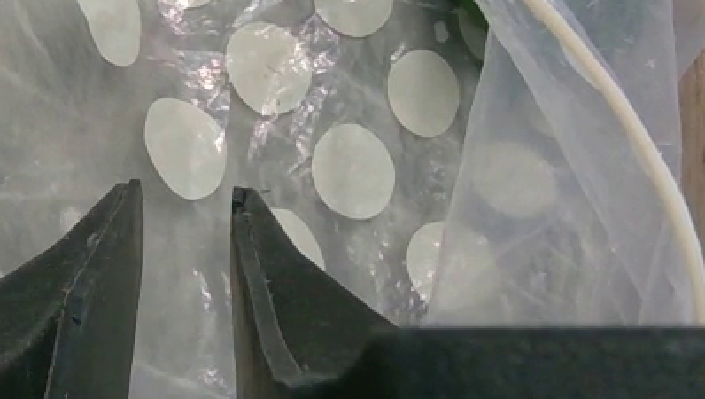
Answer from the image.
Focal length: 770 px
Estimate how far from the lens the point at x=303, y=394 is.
Roughly 4.6 cm.
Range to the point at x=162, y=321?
The camera is 21.1 cm from the point at x=162, y=321.
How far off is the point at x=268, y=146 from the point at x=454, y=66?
approx 7.8 cm
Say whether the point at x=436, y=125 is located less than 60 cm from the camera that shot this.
Yep.
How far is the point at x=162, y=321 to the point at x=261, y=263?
Straight line: 11.8 cm.
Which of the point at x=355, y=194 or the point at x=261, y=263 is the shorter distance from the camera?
The point at x=261, y=263 is closest.
